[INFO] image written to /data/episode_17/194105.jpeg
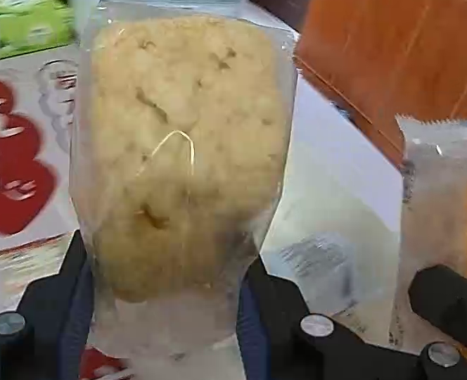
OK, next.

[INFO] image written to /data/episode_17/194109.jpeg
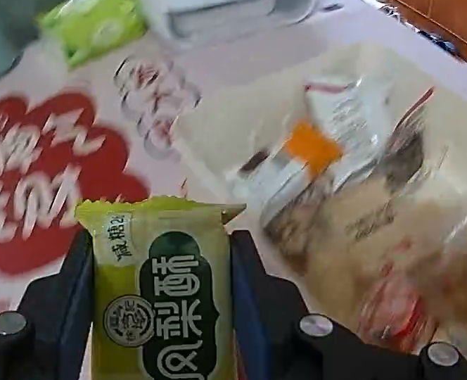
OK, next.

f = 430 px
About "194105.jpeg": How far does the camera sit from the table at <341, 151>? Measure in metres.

It's roughly 0.624 m from the lens.

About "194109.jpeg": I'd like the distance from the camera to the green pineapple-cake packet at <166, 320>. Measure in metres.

Estimated at 0.105 m.

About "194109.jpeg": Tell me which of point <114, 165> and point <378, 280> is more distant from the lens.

Point <114, 165>, by depth.

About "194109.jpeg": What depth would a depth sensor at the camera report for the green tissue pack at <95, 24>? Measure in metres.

Looks like 0.541 m.

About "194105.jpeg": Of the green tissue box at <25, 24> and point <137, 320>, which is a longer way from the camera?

The green tissue box at <25, 24> is further.

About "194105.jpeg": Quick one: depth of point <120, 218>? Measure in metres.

It's roughly 0.098 m from the lens.

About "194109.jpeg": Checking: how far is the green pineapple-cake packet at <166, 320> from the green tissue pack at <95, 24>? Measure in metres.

I'd say 0.535 m.

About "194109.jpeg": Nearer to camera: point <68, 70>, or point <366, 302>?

Point <366, 302>, it seems.

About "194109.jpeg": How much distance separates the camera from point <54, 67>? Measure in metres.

It's 0.564 m away.

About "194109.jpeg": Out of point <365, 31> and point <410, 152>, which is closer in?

Looks like point <410, 152>.

